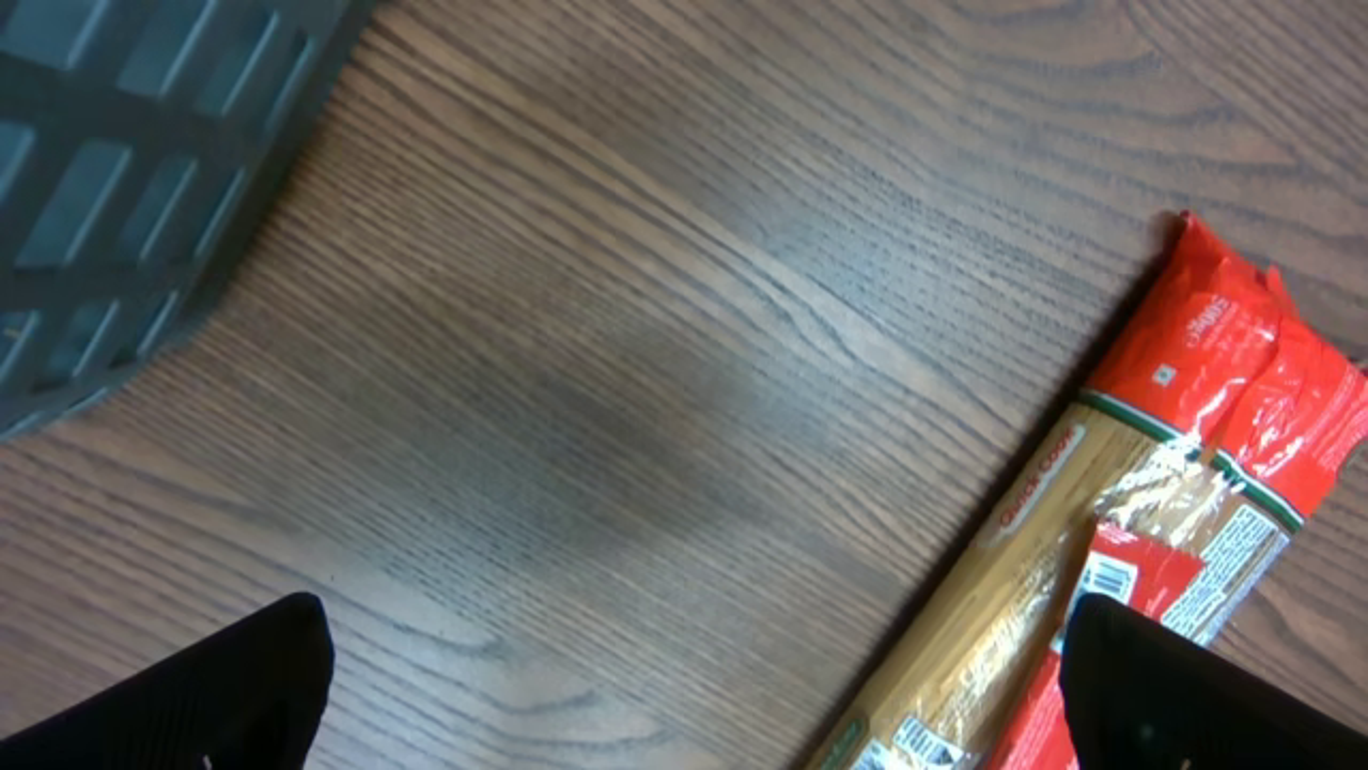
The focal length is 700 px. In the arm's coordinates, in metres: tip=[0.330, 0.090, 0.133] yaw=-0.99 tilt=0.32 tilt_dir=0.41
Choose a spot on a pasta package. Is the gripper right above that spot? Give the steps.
Pasta package: at (1204, 437)
Going straight down, the gripper lands at: (660, 429)
Offset right in the image ≈ 0.164 m
Offset up in the image ≈ 0.005 m
Image right, in the arm's axes = (cos(yaw), sin(yaw)) = (cos(-0.99), sin(-0.99)) = (0.549, -0.836)
Image up, in the arm's axes = (-sin(yaw), cos(yaw)) = (0.836, 0.549)
Move = offset right × image right + offset up × image up = 0.164 × (0.549, -0.836) + 0.005 × (0.836, 0.549) = (0.094, -0.134) m
Goal = tip + move = (0.330, 0.090) + (0.094, -0.134) = (0.424, -0.044) m
Distance to move = √(0.094² + (-0.134)²) = 0.164 m
Lined up (within 0.02 m)? 0.164 ≥ 0.02, so no
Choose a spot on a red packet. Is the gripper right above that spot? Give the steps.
Red packet: at (1138, 570)
Going straight down, the gripper lands at: (660, 429)
Offset right in the image ≈ 0.142 m
Offset up in the image ≈ -0.035 m
Image right, in the arm's axes = (cos(yaw), sin(yaw)) = (cos(-0.99), sin(-0.99)) = (0.549, -0.836)
Image up, in the arm's axes = (-sin(yaw), cos(yaw)) = (0.836, 0.549)
Move = offset right × image right + offset up × image up = 0.142 × (0.549, -0.836) + (-0.035) × (0.836, 0.549) = (0.049, -0.138) m
Goal = tip + move = (0.330, 0.090) + (0.049, -0.138) = (0.379, -0.048) m
Distance to move = √(0.049² + (-0.138)²) = 0.146 m
Lined up (within 0.02 m)? 0.146 ≥ 0.02, so no
